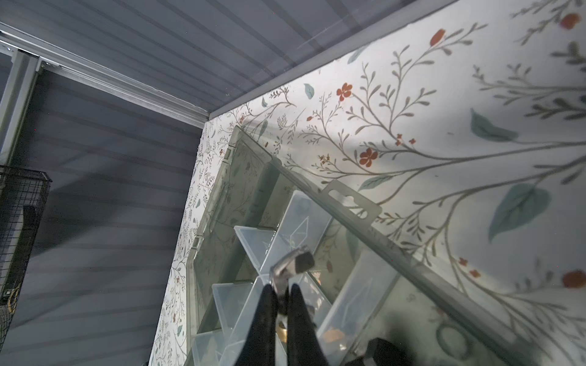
Taking depth into account, the spot at <482, 200> and the spot at <249, 268> are 22.7 cm apart.
Of the two, the spot at <187, 214> and the spot at <482, 200>, the one nearest the camera is the spot at <482, 200>.
The offset in depth of the spot at <58, 285> relative to the spot at <164, 66> is 7.3 cm.
The estimated depth of the spot at <444, 156> from the camera is 13.4 cm.
The spot at <249, 268> is at a depth of 25.5 cm.
The z-distance from the camera to the spot at <40, 73> is 45.5 cm.
Measured point to point, the spot at <58, 285> and the spot at <40, 73> are 46.9 cm apart.
The actual distance between the spot at <187, 214> and the spot at <164, 66> is close to 33.6 cm.
